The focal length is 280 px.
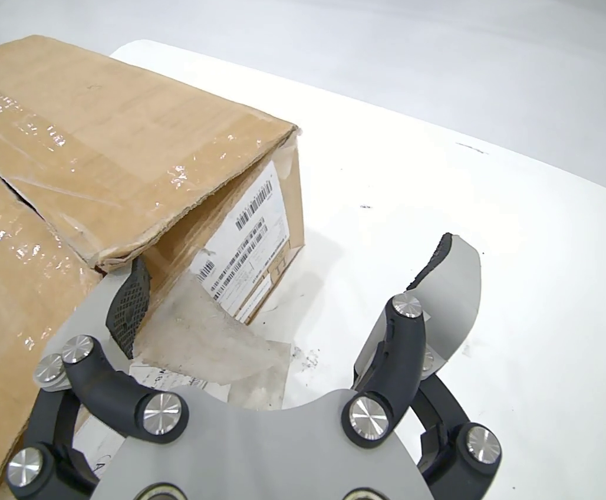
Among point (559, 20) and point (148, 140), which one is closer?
point (148, 140)

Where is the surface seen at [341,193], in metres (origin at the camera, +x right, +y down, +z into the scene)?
(0.039, -0.061, 0.319)

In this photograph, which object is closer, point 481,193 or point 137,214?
point 137,214

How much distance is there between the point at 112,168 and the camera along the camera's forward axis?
14.2cm

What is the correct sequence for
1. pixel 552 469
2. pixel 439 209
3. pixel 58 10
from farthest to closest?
1. pixel 58 10
2. pixel 439 209
3. pixel 552 469

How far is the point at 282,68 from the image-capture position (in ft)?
4.690

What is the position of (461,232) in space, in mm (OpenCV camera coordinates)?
(157, -17, 292)

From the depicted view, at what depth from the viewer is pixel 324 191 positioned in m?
0.322

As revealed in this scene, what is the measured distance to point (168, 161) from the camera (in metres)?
0.146

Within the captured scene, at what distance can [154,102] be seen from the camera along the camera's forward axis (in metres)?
0.173

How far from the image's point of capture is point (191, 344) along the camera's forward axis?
0.159 metres

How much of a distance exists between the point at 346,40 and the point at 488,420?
1795mm

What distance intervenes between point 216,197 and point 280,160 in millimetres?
44

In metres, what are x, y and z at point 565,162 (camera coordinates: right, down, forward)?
(1.034, -0.338, 1.106)

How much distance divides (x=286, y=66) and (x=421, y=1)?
0.991m

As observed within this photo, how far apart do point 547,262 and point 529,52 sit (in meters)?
1.760

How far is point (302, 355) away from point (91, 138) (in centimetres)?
23.0

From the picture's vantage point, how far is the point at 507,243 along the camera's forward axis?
28.5 centimetres

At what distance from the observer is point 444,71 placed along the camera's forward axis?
1.338 m

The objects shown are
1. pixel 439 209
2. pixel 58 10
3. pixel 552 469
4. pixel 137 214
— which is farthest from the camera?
pixel 58 10

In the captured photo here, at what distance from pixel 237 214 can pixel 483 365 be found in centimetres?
23.8

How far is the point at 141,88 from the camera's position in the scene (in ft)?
0.593

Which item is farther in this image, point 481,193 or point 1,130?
point 481,193
